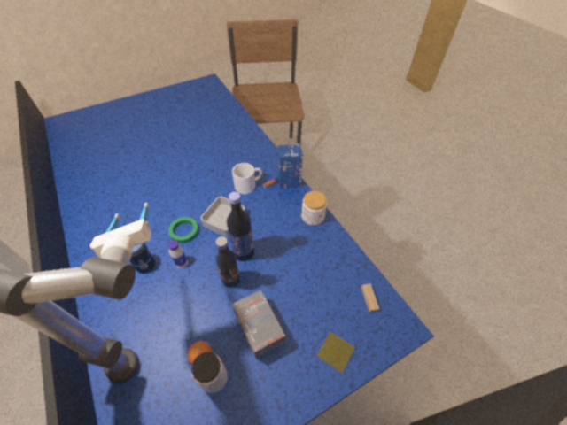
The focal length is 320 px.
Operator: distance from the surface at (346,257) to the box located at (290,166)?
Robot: 0.40 m
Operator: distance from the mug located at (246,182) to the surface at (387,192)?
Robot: 1.26 m
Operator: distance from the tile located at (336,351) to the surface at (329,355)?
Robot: 0.02 m
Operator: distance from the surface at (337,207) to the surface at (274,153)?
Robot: 0.79 m
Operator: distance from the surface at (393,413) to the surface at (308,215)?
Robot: 0.96 m
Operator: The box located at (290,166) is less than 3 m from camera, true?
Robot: Yes
